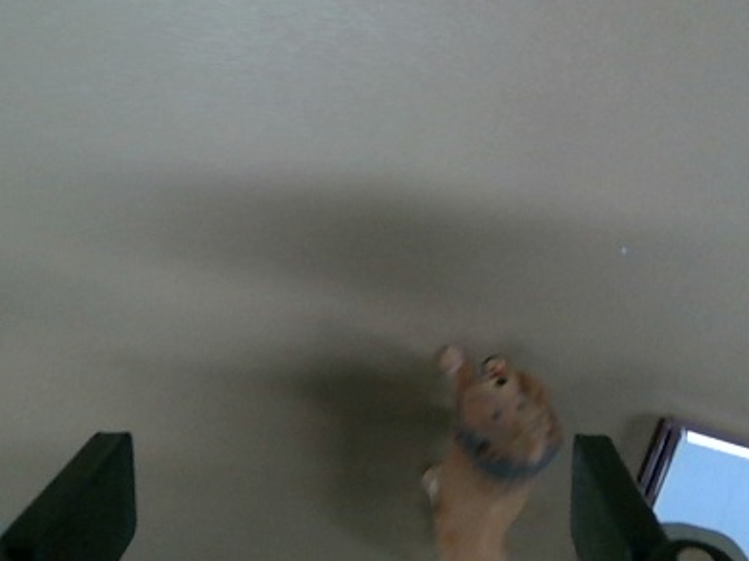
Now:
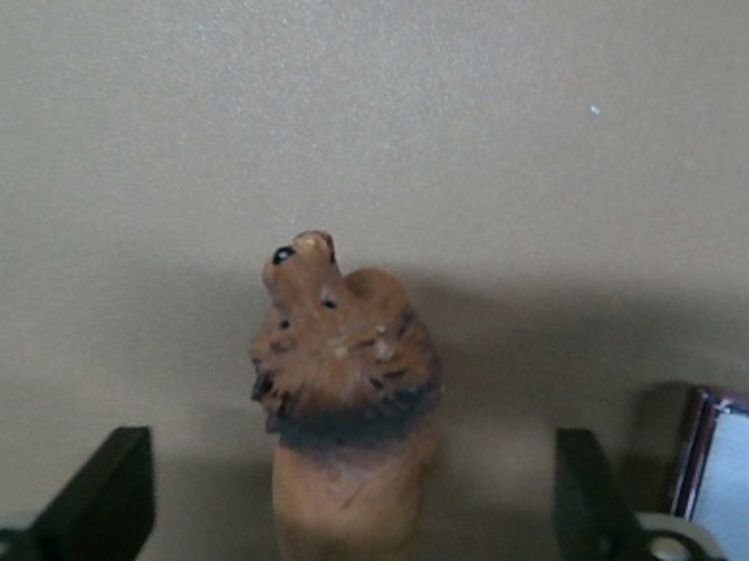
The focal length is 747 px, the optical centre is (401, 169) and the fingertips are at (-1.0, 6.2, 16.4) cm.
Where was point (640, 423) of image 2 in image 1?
[628, 438]
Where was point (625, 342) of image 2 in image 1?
[624, 389]
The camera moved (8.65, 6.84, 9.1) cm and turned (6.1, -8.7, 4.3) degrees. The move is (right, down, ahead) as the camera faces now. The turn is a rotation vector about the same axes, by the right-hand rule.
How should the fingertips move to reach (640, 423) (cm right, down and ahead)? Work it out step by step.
Match in image 1: (628, 438)
Lens distortion: small
Corrected for the turn = (628, 438) rotated by (-6.1, 8.7, -4.3) degrees = (799, 528)
Shift in x = 799 - 640 = 159 px
Pixels from centre = 799 - 401 = 398 px
Depth = (focal length * move right - pixels from centre * move ahead) / shift = (747 * 8.65 - 398 * 9.1) / 159 = (6461.55 - 3621.8) / 159 = 2839.75 / 159 = 17.9 cm
Right of the camera = (x - centre x) * depth / focal length = (640 - 401) * 17.9 / 747 = 5.7 cm
Down from the camera = (y - centre y) * depth / focal length = (423 - 169) * 17.9 / 747 = 6.1 cm
From the fingertips = (right, down, depth) - fingertips = (5.7, 6.1, 17.9) - (-1.0, 6.2, 16.4) = (6.7, -0.1, 1.5) cm
Between the fingers? no
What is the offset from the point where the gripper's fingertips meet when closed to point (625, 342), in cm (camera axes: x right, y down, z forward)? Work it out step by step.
Match in image 1: (624, 389)
Lens distortion: small
Corrected for the turn = (624, 389) rotated by (-6.1, 8.7, -4.3) degrees = (787, 472)
Shift in x = 787 - 625 = 162 px
Pixels from centre = 787 - 401 = 386 px
Depth = (focal length * move right - pixels from centre * move ahead) / shift = (747 * 8.65 - 386 * 9.1) / 162 = (6461.55 - 3512.6) / 162 = 2948.95 / 162 = 18.2 cm
Right of the camera = (x - centre x) * depth / focal length = (625 - 401) * 18.2 / 747 = 5.5 cm
Down from the camera = (y - centre y) * depth / focal length = (342 - 169) * 18.2 / 747 = 4.2 cm
From the fingertips = (right, down, depth) - fingertips = (5.5, 4.2, 18.2) - (-1.0, 6.2, 16.4) = (6.5, -2.0, 1.8) cm
Between the fingers? no
